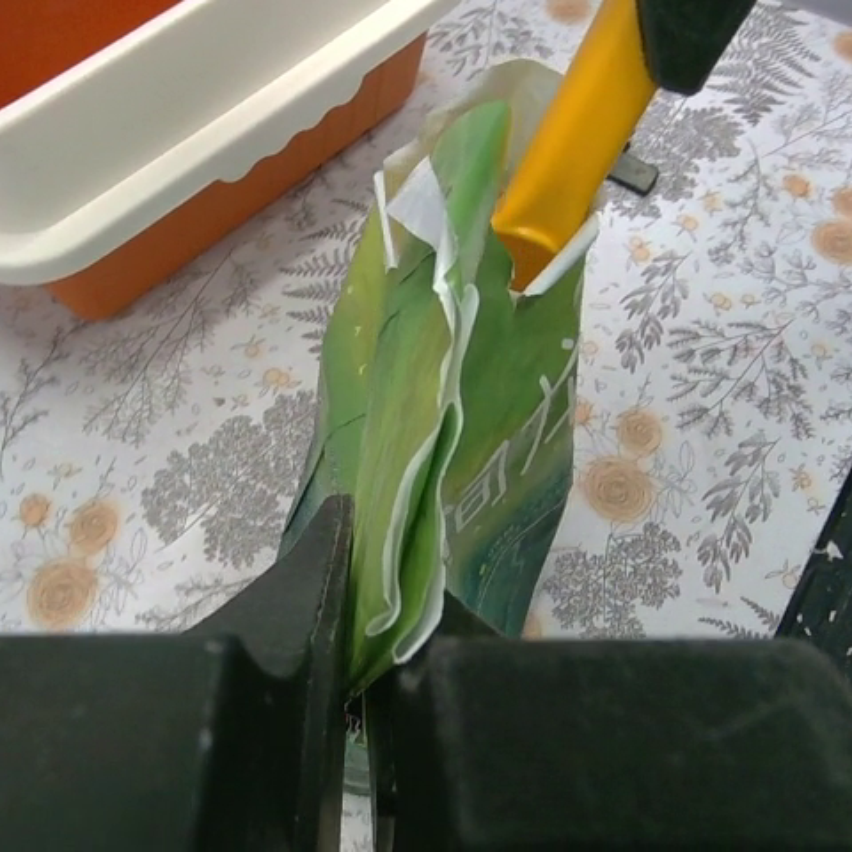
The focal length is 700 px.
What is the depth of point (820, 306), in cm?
46.3
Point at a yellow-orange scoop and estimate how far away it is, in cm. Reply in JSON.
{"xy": [607, 89], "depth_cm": 17.9}
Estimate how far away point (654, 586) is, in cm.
38.6
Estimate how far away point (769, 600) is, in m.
0.381
